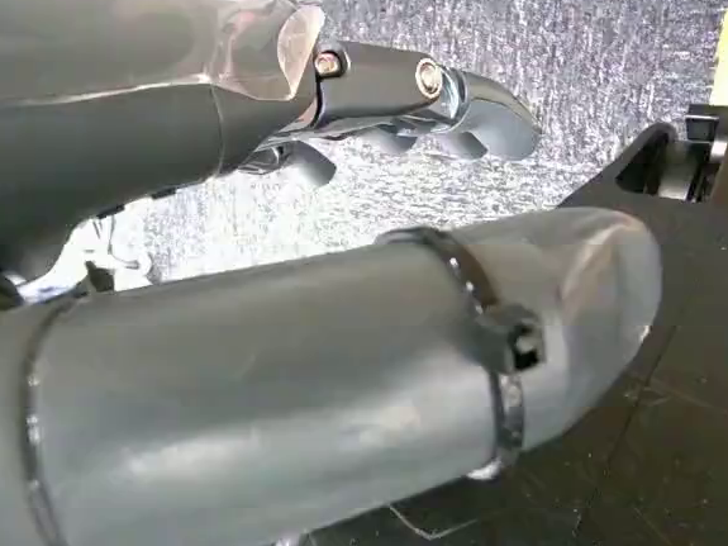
- What's the range from the camera to the surface at (593, 523)? Roughly is fine.
- The surface at (593, 523) lies at roughly 0.08 metres from the camera.
- How far is the surface at (680, 314) from where the picture was taken? Roughly is fine.
- The camera sees the surface at (680, 314) at a depth of 0.11 metres.
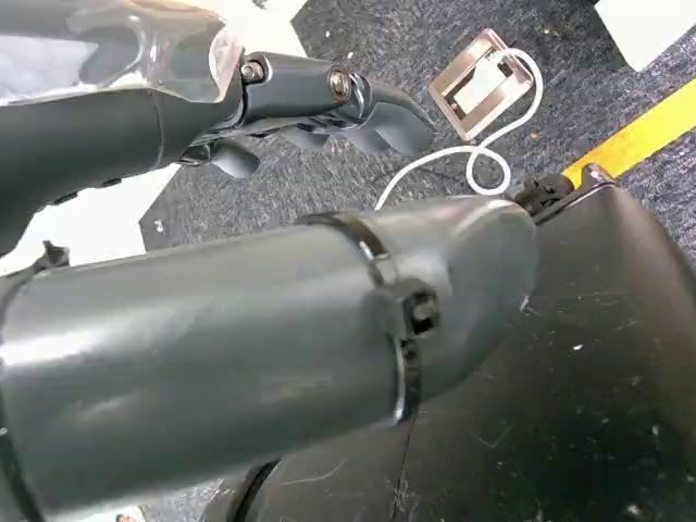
- What's the range from the camera to the surface at (675, 56)? Roughly is fine.
- The surface at (675, 56) lies at roughly 0.55 metres from the camera.
- How far is the surface at (471, 27) from where the picture was taken? Roughly is fine.
- The camera sees the surface at (471, 27) at a depth of 0.71 metres.
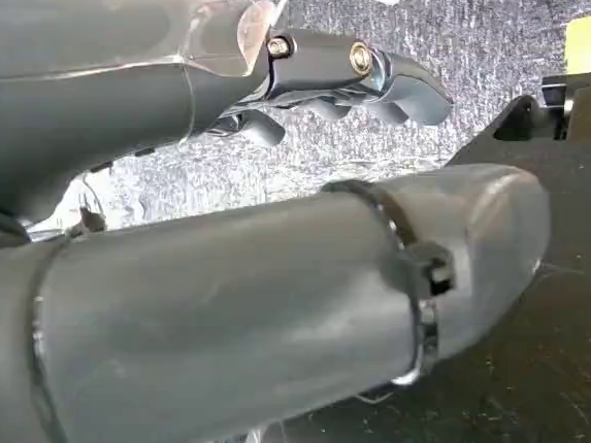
- What's the range from the camera to the surface at (571, 397)? Roughly is fine.
- The surface at (571, 397) lies at roughly 0.07 metres from the camera.
- How far is the surface at (577, 245) from where the picture was taken? Roughly is fine.
- The camera sees the surface at (577, 245) at a depth of 0.10 metres.
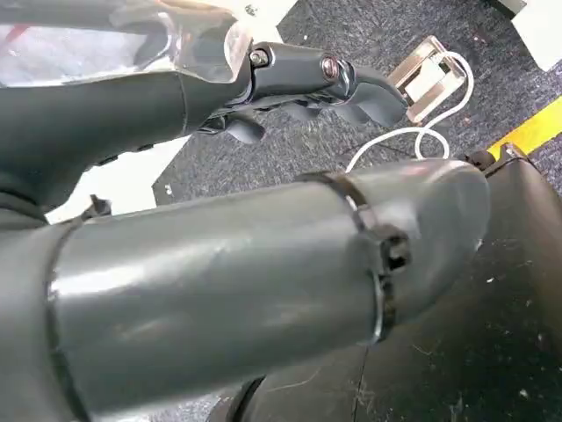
- What's the range from the camera to the surface at (356, 31)? Roughly is fine.
- The surface at (356, 31) lies at roughly 0.81 metres from the camera.
- How far is the surface at (363, 24) from where the picture was taken? Roughly is fine.
- The camera sees the surface at (363, 24) at a depth of 0.80 metres.
